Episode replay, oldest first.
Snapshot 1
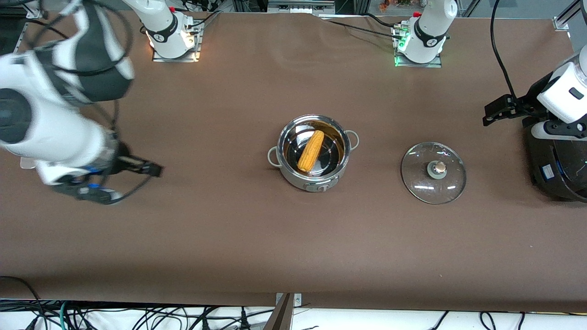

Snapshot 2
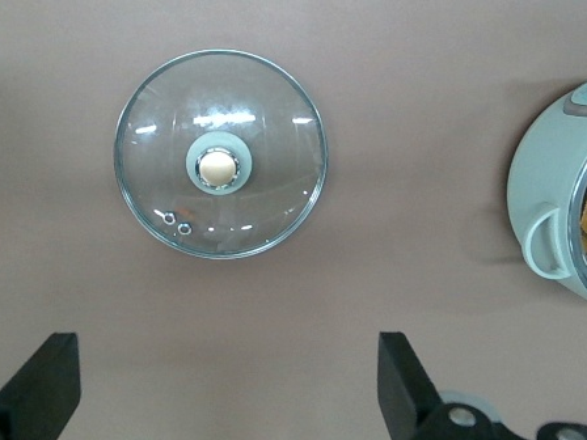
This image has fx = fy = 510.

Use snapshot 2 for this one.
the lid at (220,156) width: 23.9 centimetres
